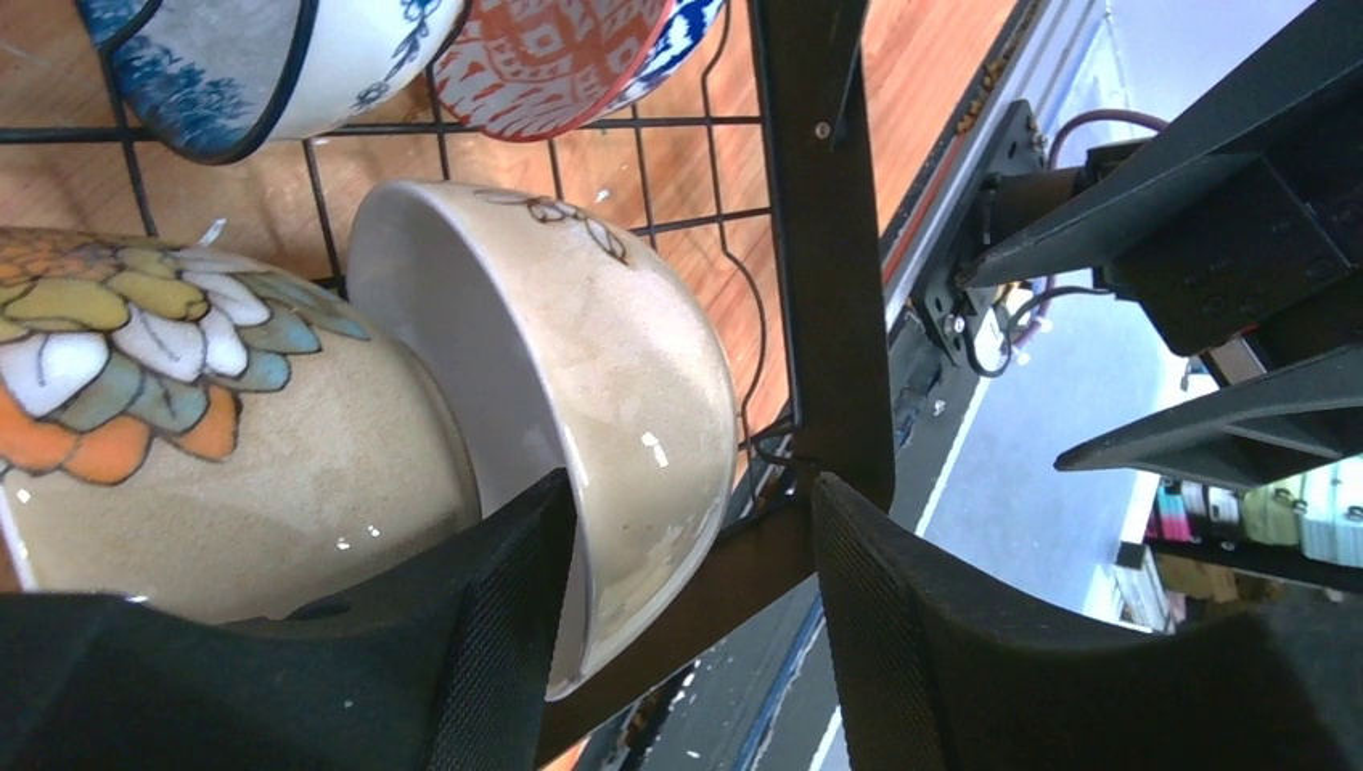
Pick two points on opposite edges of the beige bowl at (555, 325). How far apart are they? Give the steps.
True size ≈ 8.9 cm
Edge pixels: (469, 186), (672, 597)
Size in the image = sqrt((672 - 469)^2 + (597 - 186)^2) = 458 px
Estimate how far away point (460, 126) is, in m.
0.21
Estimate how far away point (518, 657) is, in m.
0.10
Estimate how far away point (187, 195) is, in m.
0.17
